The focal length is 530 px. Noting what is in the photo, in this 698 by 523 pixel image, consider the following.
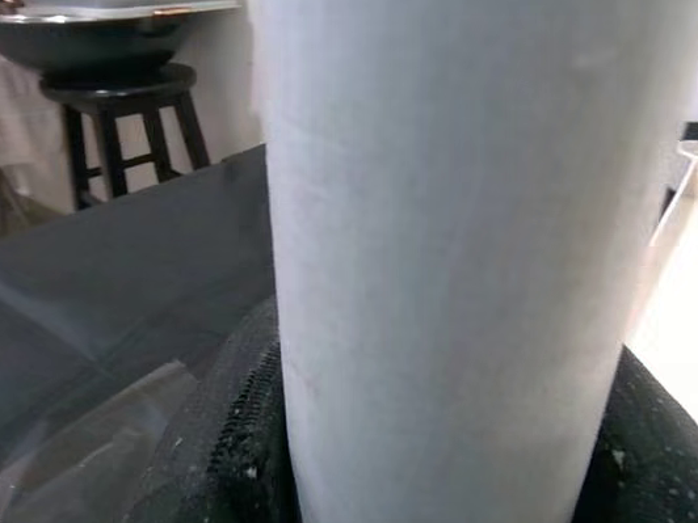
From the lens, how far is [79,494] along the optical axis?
0.184 meters

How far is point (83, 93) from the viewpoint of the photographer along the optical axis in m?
0.840

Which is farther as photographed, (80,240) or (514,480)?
(80,240)

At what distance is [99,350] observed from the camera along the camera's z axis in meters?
0.243

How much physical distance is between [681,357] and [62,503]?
9.91 inches

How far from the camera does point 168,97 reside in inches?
35.23

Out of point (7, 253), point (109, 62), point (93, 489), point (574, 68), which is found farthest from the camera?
point (109, 62)

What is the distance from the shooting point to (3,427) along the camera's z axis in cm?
20.9

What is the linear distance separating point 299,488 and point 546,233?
0.135 feet

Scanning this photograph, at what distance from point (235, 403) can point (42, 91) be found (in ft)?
3.257

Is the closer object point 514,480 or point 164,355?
point 514,480

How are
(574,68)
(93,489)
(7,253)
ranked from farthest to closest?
1. (7,253)
2. (93,489)
3. (574,68)

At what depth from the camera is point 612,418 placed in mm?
62

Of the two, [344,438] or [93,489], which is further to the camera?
[93,489]

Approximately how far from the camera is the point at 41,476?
0.624ft

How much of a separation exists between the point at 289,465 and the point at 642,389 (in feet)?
0.142

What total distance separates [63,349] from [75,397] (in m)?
0.034

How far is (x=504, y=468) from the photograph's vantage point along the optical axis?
54 mm

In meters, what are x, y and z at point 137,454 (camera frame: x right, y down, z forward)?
(-0.077, 0.070, 0.197)

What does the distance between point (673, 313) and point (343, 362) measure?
0.870 feet

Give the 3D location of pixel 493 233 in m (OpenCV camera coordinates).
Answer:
(0.014, -0.003, 0.050)

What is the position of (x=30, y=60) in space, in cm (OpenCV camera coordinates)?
(-50.5, -31.9, 84.3)

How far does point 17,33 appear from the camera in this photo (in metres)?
0.818
